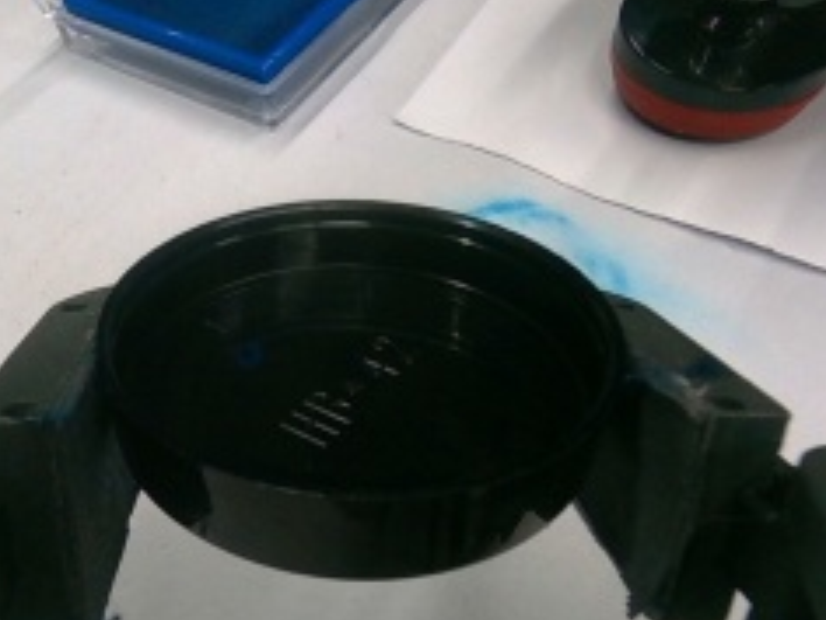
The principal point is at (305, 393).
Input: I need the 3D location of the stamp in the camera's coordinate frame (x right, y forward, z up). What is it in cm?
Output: 10.0, 17.8, 8.0
